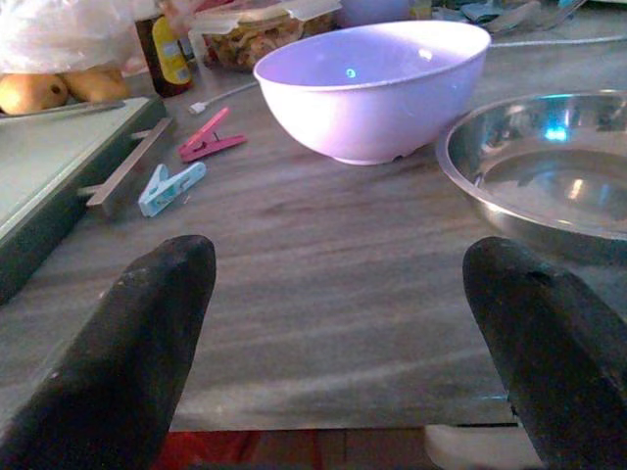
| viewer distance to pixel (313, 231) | 19.8 centimetres. |
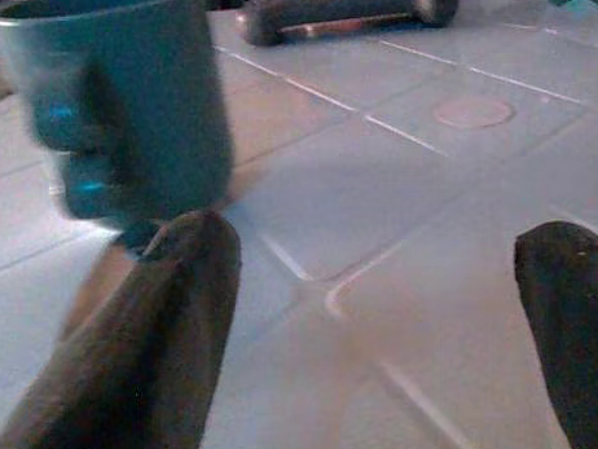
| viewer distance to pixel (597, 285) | 7.3 centimetres. |
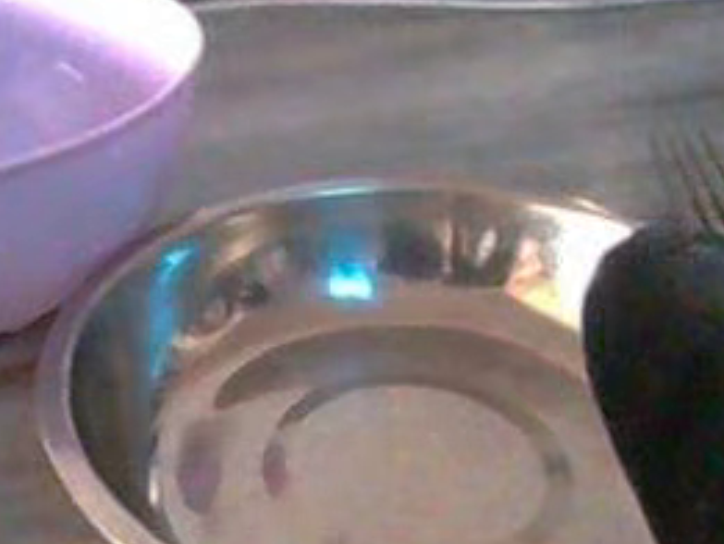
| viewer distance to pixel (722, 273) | 8.8 centimetres. |
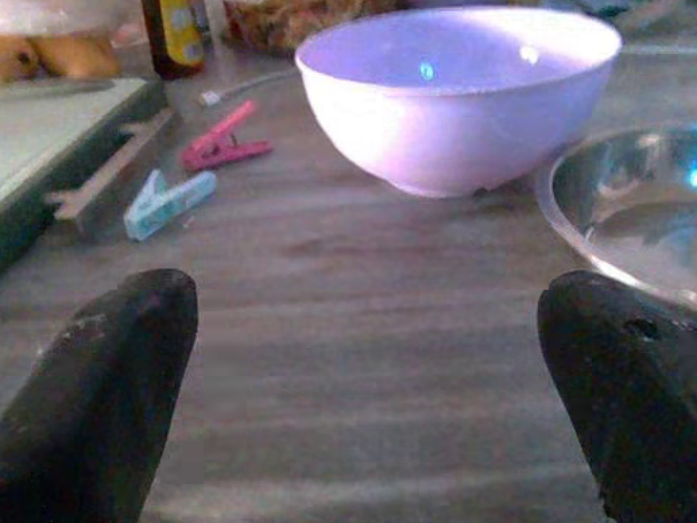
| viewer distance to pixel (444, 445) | 13.9 centimetres. |
